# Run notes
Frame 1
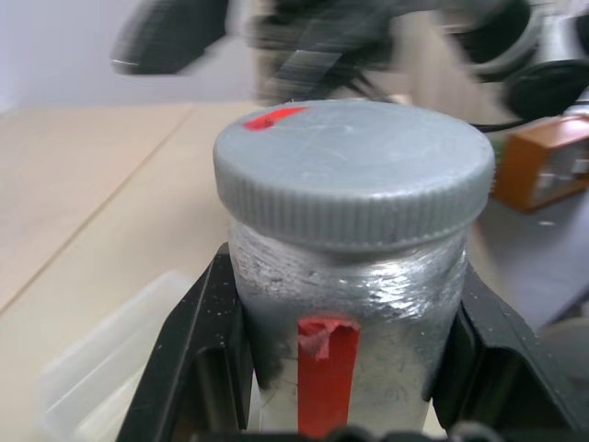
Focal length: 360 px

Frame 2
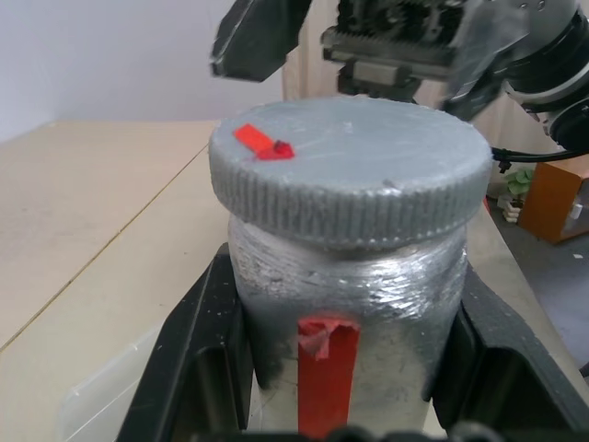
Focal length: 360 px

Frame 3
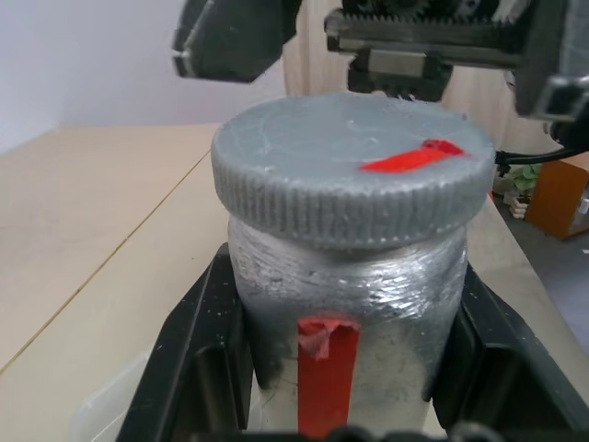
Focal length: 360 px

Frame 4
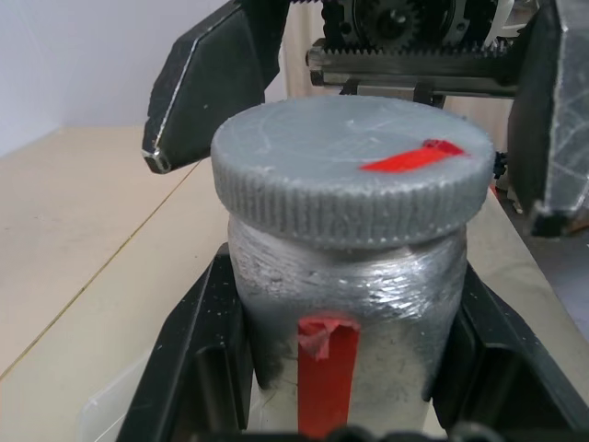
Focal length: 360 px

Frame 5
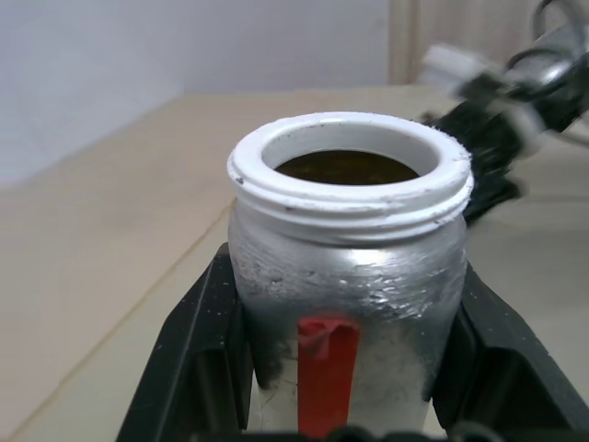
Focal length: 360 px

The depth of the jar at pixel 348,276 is 55mm.
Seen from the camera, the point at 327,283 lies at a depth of 56mm.
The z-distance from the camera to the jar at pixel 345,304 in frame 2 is 56mm.
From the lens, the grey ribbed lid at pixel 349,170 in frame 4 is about 52mm away.
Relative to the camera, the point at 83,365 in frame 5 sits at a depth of 255mm.
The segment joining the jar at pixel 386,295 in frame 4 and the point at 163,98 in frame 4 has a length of 53mm.
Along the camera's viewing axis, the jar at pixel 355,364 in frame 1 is 61mm out.
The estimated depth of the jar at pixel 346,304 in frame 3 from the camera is 55mm.
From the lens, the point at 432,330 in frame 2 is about 61mm away.
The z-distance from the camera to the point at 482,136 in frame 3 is 62mm.
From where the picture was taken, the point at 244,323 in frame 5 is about 69mm away.
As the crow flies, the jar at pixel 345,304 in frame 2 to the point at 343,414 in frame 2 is 26mm.
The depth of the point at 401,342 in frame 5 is 60mm.
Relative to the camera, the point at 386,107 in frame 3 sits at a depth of 73mm.
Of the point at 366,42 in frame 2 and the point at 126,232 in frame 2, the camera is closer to the point at 366,42 in frame 2.
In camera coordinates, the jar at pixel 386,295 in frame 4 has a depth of 55mm.
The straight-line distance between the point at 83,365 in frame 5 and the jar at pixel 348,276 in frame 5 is 274mm.
